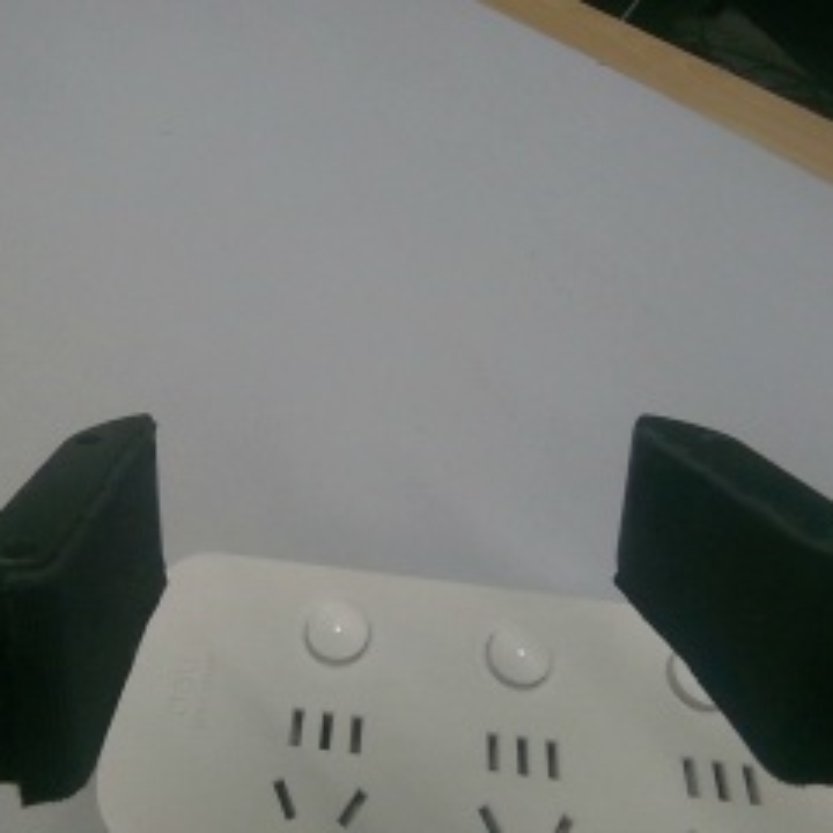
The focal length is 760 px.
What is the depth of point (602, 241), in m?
0.320
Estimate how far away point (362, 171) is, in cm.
34.1
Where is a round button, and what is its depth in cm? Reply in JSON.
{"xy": [338, 629], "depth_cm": 17.2}
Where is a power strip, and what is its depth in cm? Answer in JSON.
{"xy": [352, 702], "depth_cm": 16.4}
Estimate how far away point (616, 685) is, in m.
0.170
